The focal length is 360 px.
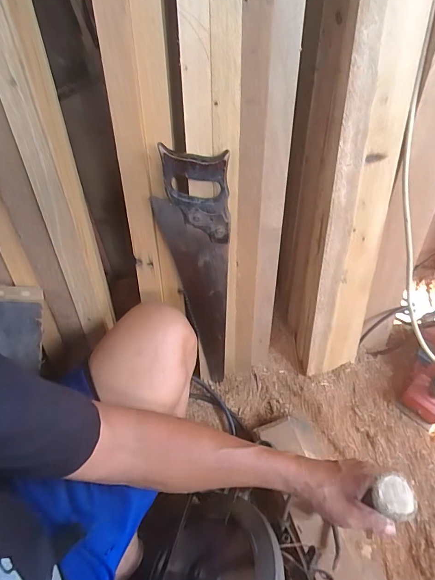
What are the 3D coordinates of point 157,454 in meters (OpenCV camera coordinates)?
(-0.068, 0.185, 0.407)

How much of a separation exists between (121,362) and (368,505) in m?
0.355

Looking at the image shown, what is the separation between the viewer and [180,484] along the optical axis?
420 millimetres

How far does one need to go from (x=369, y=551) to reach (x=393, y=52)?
767 mm

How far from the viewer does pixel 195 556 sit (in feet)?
1.677

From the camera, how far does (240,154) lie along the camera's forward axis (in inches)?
19.83

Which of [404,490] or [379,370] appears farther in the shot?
[379,370]

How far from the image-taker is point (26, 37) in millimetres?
355

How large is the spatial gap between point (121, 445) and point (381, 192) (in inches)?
21.63

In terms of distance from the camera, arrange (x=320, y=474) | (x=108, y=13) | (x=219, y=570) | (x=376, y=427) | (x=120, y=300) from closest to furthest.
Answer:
(x=108, y=13), (x=320, y=474), (x=219, y=570), (x=376, y=427), (x=120, y=300)

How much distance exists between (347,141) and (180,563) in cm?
65.8

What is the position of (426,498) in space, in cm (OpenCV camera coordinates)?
(38.4, 38.1, 66.6)

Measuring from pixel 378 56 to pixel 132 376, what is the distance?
0.555m

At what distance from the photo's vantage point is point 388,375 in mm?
799

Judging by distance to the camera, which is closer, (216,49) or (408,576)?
(216,49)

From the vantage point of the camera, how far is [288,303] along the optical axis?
0.847m

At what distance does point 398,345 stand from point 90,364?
0.681m

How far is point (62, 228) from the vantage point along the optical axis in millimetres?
473

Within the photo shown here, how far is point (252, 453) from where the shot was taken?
0.445 meters

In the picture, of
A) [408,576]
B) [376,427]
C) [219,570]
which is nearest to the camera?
[219,570]

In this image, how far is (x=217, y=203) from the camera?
0.506 m

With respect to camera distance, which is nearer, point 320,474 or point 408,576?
point 320,474

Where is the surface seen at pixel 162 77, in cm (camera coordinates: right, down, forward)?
(-6.2, -24.1, 40.3)
